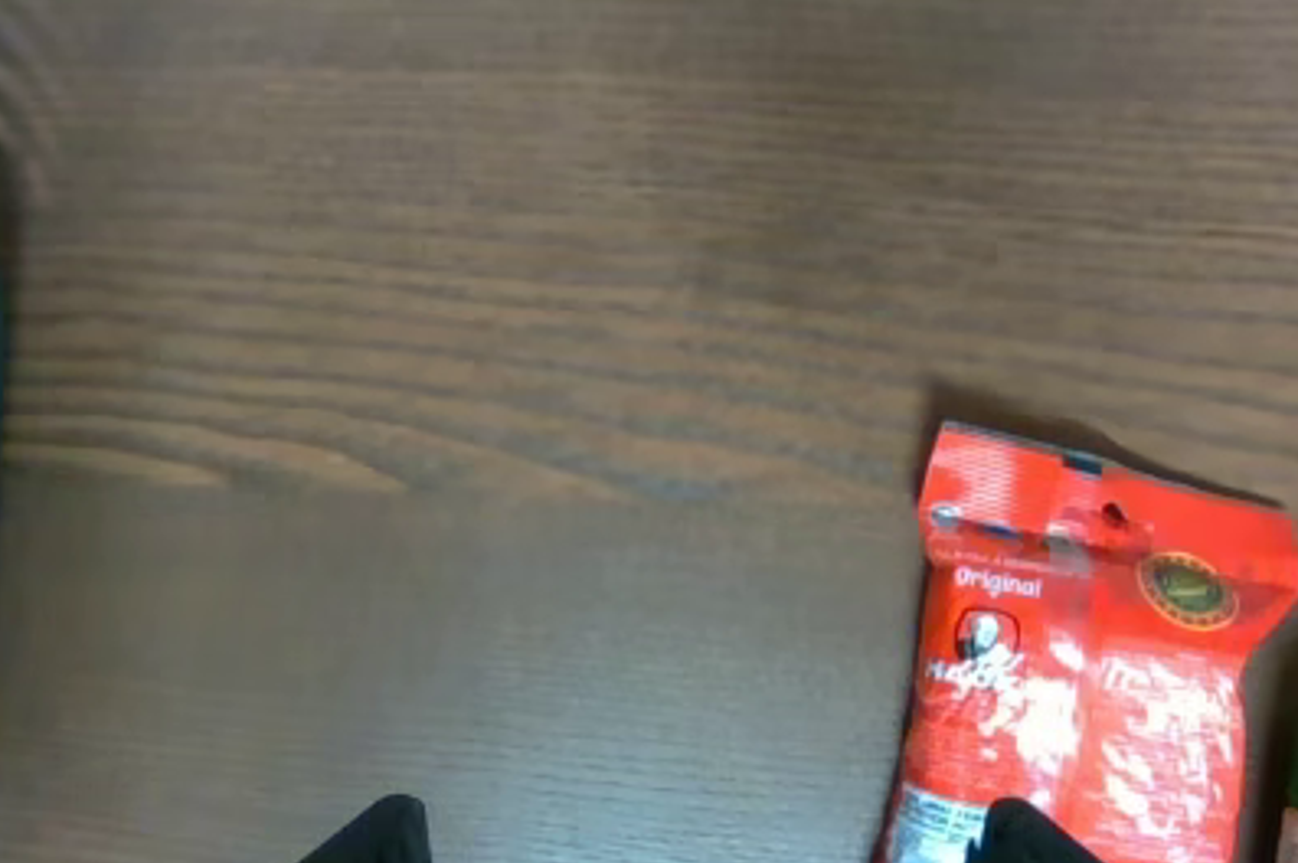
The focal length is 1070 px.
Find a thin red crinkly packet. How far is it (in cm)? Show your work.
Pixel: (1116, 576)
Edges: (915, 698), (1244, 750)
Span in the image = √((1244 - 915)² + (750 - 698)²) = 333 px
Real span ≈ 9.1 cm
Distance = focal length × real span / span in the image = 1070 × 9.1 / 333 = 29.2 cm
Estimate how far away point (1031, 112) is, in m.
0.34
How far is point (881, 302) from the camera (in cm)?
34.2
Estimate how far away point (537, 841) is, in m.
0.34
